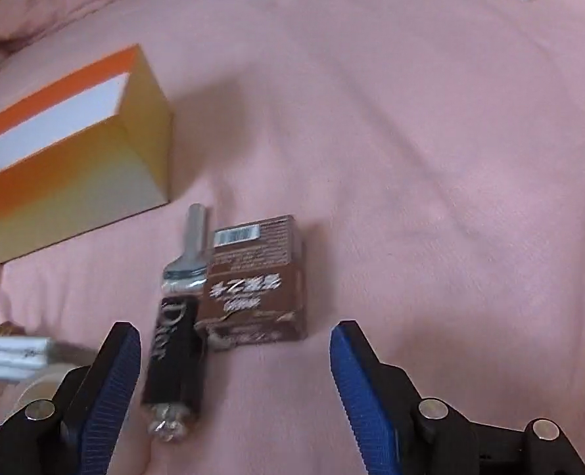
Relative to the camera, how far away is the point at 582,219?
158mm

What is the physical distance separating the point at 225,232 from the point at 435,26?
0.897ft

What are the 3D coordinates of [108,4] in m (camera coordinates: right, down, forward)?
(-0.444, -0.592, 0.818)

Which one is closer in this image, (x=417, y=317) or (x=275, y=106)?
(x=417, y=317)

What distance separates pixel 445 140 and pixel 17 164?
0.24 m

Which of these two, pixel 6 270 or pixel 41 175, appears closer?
pixel 41 175

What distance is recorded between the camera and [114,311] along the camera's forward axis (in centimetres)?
18.9

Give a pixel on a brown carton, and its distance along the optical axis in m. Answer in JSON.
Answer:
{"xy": [255, 289], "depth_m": 0.157}

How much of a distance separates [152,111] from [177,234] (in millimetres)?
95

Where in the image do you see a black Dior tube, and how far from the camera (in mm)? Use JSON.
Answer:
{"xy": [173, 361], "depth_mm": 146}

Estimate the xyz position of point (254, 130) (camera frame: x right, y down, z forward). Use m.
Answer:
(-0.024, -0.071, 0.263)

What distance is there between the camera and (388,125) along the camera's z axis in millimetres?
233

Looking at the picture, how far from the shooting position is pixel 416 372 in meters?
0.14

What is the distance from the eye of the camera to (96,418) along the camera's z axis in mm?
70

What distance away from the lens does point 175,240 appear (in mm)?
213

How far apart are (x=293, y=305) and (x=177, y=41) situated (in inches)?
16.25

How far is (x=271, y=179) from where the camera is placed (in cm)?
22.6

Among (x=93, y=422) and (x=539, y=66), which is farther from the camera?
(x=539, y=66)

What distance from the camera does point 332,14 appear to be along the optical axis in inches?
14.63
